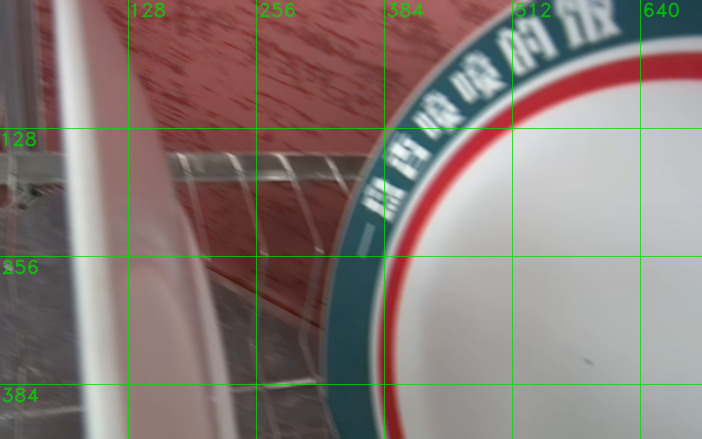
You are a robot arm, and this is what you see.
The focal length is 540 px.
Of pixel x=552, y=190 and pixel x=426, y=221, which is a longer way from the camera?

pixel x=426, y=221

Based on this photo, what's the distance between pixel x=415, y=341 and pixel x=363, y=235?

roughly 4.6 cm

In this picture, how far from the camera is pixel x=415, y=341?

roughly 22.5 cm

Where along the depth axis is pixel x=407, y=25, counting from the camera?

roughly 44.1 cm

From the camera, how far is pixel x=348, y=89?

roughly 48.0 cm

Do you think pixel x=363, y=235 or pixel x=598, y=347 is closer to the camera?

pixel x=598, y=347

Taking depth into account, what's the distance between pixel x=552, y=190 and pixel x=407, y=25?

roughly 28.0 cm

